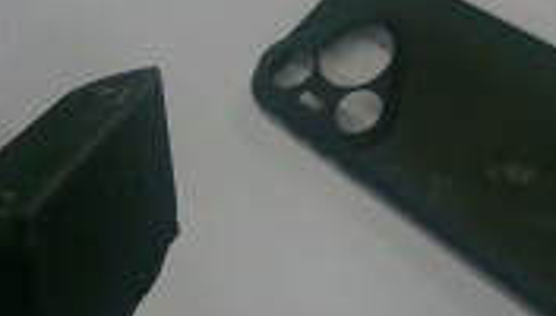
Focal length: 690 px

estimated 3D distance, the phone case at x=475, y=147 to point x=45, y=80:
20 centimetres
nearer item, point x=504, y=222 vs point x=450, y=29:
point x=504, y=222
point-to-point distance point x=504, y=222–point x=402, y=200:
3 centimetres
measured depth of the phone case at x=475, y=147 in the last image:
22 centimetres
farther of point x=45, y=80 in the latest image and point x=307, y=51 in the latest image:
point x=45, y=80 in the latest image
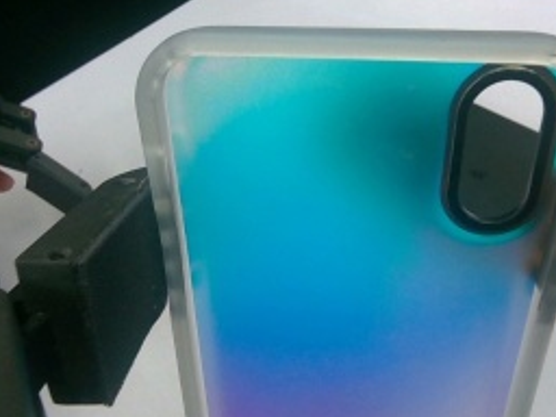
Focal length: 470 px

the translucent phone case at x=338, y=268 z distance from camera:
9 centimetres
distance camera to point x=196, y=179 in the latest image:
8 centimetres
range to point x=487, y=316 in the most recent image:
9 centimetres
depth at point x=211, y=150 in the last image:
8 centimetres
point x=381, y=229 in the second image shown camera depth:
8 centimetres
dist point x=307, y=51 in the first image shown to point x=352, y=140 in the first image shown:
5 centimetres
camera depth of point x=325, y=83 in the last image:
7 centimetres
